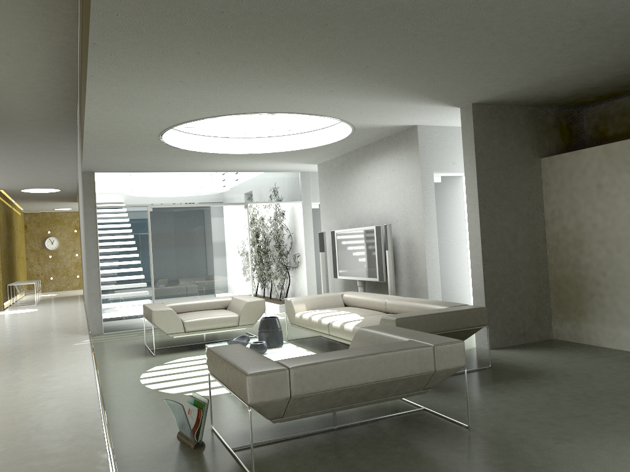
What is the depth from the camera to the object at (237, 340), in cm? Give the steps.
Opposite edges: (228, 341), (249, 342)
Real size across the line of sight ≈ 22.4 cm
Apparent size = √((249 - 228)² + (342 - 341)²) = 21 px
Focal length ≈ 550 px
Distance = focal length · real size / apparent size = 550 · 22.4 / 21 = 586.7 cm
